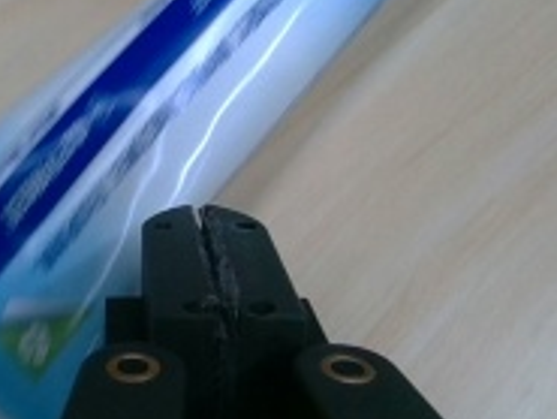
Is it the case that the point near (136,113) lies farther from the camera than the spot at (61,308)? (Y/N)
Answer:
Y
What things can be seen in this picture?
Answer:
A black gripper, a shiny blue and white plastic package, and a light wood-look surface.
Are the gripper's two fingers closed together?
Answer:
Yes, they are.
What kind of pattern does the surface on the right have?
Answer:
A pale wood grain
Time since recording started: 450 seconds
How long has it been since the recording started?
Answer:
450 seconds
